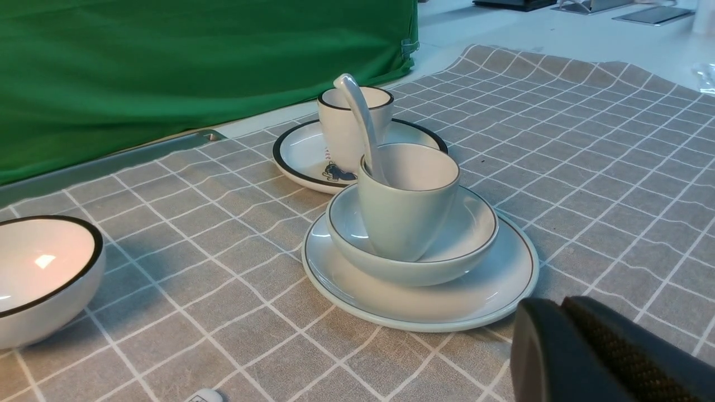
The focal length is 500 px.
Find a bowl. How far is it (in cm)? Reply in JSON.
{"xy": [51, 244], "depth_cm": 36.1}
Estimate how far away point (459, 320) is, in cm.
33.4
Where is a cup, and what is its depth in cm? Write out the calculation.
Position in the image: (405, 207)
Edges: (358, 196), (451, 207)
Size in pixels = √((451 − 358)² + (207 − 196)²) = 94 px
Physical size ≈ 6.7 cm
Distance from the camera = focal length × physical size / size in pixels = 500 × 6.7 / 94 = 35.6 cm
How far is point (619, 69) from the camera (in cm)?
84.2
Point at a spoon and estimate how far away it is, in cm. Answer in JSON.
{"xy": [343, 82], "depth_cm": 34.3}
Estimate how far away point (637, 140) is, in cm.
63.3
